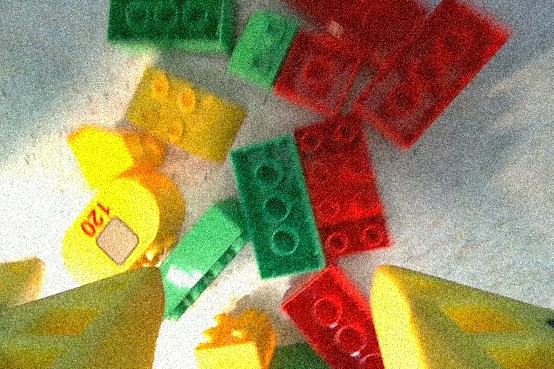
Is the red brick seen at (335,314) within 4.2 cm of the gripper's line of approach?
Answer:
nope
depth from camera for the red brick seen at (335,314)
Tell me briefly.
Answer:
Roughly 16.6 cm from the viewpoint.
